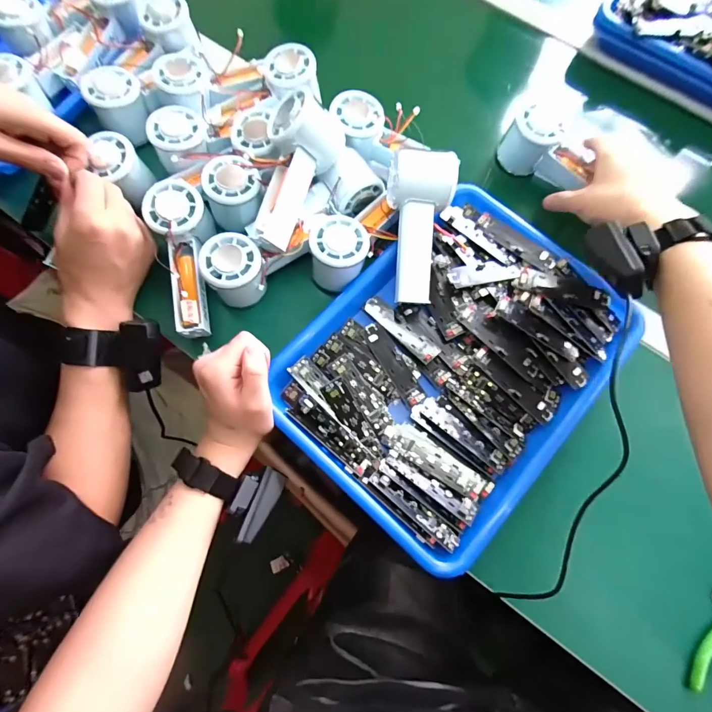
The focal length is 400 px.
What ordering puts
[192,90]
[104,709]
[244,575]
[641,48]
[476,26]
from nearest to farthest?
[104,709] → [192,90] → [641,48] → [244,575] → [476,26]

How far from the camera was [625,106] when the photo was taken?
1.907 feet

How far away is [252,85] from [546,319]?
0.427 meters

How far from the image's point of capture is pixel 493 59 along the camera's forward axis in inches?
44.33

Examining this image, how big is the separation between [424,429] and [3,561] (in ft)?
1.067

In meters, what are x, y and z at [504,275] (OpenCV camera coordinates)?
(0.158, -0.085, 0.425)

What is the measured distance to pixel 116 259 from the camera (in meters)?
0.377

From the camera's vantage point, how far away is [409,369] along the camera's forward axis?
1.331 ft

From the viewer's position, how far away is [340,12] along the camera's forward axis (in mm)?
1137

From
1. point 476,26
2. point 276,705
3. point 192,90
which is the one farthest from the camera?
point 476,26

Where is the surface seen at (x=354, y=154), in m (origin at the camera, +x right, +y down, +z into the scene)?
(-0.002, -0.212, 0.423)

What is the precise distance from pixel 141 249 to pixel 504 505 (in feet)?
1.387

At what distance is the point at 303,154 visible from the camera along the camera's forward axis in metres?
0.391

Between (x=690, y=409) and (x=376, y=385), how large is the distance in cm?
24.5

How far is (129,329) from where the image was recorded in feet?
1.274

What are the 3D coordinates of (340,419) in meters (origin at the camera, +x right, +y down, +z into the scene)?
(-0.015, 0.061, 0.383)

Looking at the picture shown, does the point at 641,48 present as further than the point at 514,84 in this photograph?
No

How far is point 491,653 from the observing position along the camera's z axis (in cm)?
46.9

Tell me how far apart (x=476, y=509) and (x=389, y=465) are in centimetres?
8.6

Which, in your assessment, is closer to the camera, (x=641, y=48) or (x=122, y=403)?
(x=122, y=403)

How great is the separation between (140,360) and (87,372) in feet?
0.152

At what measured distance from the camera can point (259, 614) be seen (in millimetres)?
963

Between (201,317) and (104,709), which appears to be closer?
(104,709)
